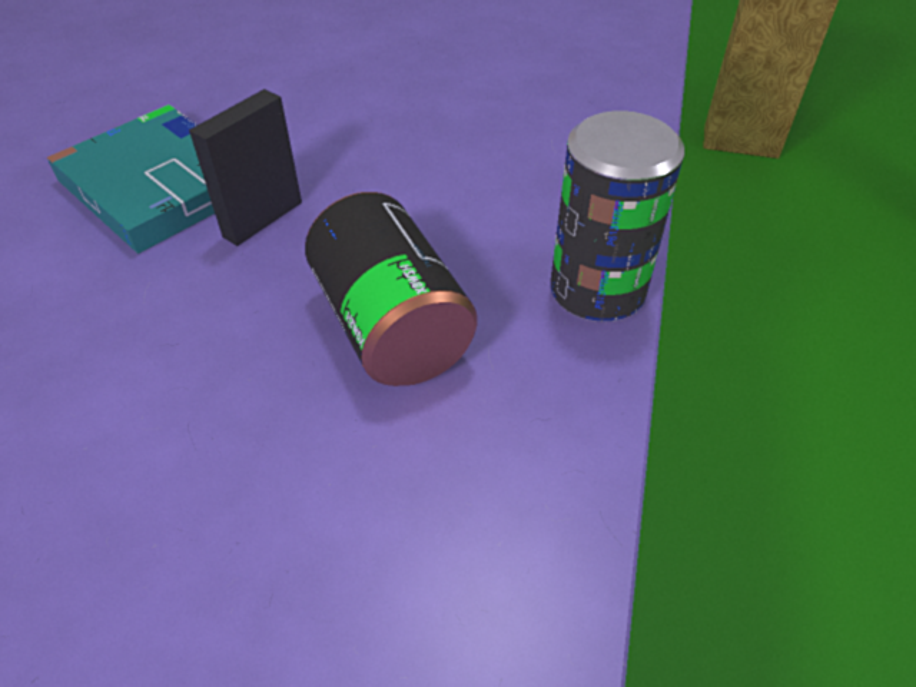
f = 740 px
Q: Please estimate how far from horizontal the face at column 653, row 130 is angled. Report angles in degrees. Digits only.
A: 0
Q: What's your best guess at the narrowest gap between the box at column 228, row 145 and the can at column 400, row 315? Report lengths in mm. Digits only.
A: 79
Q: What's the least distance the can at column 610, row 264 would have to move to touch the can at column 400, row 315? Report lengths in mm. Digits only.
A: 70
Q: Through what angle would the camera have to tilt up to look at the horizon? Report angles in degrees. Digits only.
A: 48
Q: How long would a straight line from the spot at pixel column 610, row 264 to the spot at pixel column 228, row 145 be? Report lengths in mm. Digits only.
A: 263
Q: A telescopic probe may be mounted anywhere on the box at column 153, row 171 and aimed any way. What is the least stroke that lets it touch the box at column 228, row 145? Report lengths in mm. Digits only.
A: 21
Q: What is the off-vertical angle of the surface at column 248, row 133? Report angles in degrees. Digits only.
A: 0
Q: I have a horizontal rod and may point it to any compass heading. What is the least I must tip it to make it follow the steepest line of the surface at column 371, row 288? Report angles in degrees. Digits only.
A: 32
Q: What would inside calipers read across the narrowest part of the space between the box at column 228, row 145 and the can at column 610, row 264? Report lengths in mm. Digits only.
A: 206
